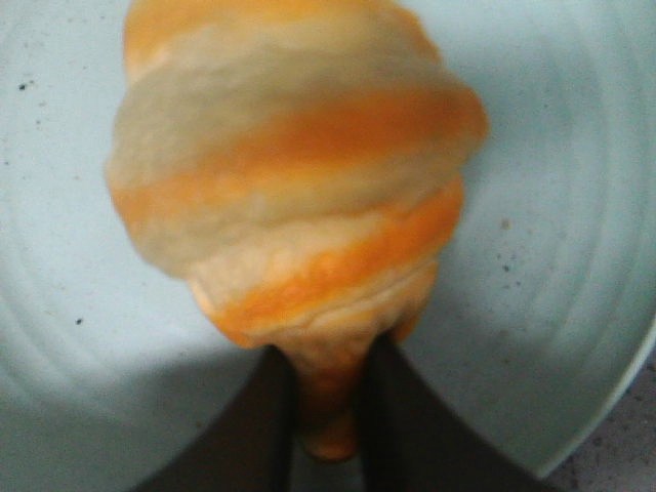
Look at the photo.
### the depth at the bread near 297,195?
8.7 cm

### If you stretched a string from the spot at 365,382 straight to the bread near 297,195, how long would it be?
4.2 cm

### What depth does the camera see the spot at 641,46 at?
13.2 cm

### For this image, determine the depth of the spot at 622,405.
13.5 cm

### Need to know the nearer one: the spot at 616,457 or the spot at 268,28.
The spot at 268,28

